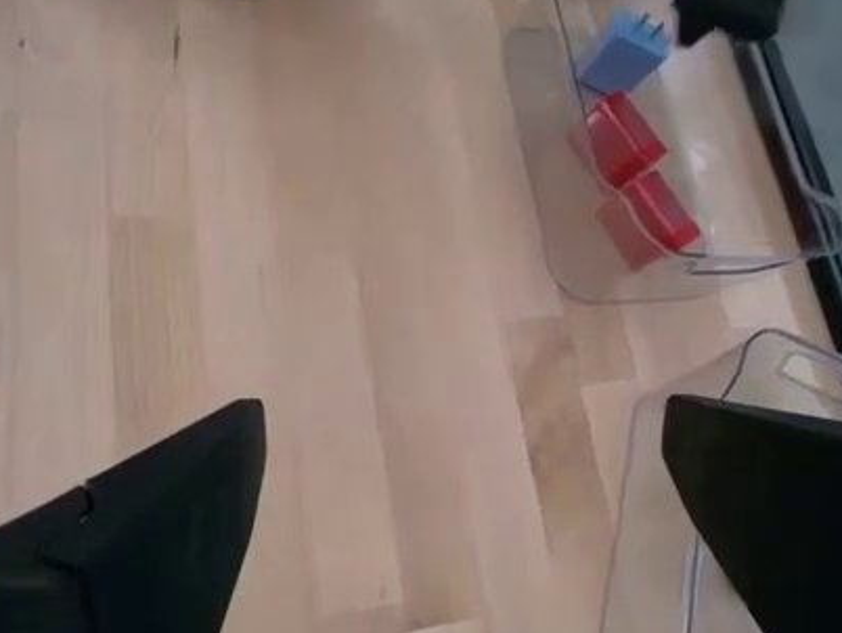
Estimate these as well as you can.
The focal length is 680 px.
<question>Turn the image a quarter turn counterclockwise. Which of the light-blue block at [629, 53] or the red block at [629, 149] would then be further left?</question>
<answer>the light-blue block</answer>
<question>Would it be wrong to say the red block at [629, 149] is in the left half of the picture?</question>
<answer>yes</answer>
